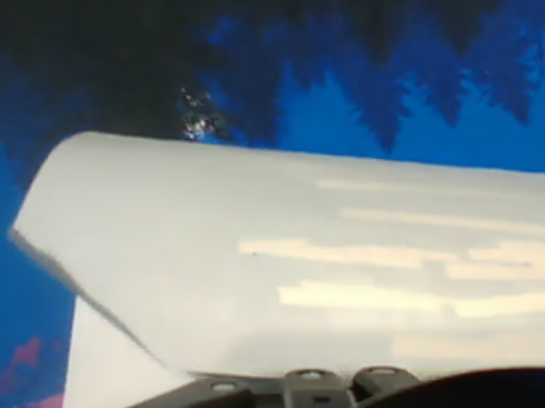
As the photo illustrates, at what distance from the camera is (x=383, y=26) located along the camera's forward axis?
0.313 m

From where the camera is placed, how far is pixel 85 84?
1.008 ft

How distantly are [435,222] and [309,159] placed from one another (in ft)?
0.164

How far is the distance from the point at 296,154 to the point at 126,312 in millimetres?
87

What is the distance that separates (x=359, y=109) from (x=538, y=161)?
0.066 m

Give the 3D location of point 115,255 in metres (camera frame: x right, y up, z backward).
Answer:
(-0.051, -0.017, -0.271)

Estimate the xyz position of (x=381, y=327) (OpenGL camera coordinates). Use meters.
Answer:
(0.033, -0.038, -0.262)

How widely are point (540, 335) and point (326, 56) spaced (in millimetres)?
121

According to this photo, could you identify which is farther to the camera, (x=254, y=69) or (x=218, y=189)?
(x=254, y=69)

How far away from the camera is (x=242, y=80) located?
0.310 meters

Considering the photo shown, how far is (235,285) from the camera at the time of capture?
0.265m

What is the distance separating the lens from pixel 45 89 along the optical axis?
30.6 centimetres

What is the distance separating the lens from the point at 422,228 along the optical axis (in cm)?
27.9

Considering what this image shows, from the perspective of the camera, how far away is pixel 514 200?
0.303m

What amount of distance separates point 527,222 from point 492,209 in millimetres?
12

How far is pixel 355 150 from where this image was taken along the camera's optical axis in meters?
0.309

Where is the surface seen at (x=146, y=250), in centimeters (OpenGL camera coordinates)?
(-4.1, -1.5, -27.0)

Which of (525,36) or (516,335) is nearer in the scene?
(516,335)

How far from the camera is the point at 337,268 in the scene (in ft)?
0.875

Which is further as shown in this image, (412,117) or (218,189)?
(412,117)

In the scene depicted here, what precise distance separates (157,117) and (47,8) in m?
0.060
